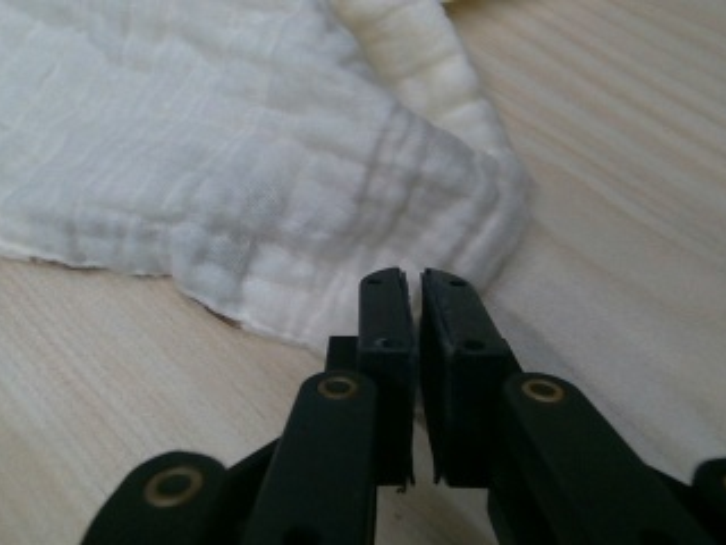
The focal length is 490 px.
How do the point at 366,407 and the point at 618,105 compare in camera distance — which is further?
the point at 618,105

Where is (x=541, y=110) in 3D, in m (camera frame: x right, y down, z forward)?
(0.049, -0.044, 0.134)

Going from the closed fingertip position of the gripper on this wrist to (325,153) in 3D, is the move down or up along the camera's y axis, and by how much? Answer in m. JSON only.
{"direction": "up", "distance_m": 0.032}

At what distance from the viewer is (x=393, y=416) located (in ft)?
0.241

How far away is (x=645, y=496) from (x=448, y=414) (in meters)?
0.029

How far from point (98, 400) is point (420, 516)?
0.080 metres

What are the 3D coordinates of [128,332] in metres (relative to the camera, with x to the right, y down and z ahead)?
(-0.058, 0.015, 0.122)

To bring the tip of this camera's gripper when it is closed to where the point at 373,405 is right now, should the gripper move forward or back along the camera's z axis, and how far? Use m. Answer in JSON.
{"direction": "back", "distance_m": 0.048}

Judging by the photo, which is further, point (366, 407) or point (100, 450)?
point (100, 450)

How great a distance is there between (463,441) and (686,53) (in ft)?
0.430

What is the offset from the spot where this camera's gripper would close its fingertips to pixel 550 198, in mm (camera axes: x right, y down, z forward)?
(39, -25, 14)

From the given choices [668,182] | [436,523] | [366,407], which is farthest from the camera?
[668,182]

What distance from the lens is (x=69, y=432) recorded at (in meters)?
0.116

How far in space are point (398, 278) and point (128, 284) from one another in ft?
0.237

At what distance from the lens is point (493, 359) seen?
71mm

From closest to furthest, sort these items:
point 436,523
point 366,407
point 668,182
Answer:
point 366,407 < point 436,523 < point 668,182

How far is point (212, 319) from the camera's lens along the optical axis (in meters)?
0.110

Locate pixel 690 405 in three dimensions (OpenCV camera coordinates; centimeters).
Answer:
(7.3, 3.0, 10.9)

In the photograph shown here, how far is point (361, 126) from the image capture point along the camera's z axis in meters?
0.106

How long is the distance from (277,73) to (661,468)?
0.123 m

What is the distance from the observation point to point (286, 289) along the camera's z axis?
101mm

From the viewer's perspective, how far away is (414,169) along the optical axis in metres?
0.102

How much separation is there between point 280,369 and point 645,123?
0.114 meters

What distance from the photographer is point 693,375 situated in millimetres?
111

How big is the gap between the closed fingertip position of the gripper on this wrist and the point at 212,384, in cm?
4.9

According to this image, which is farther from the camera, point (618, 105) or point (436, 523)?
point (618, 105)

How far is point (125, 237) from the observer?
0.105m
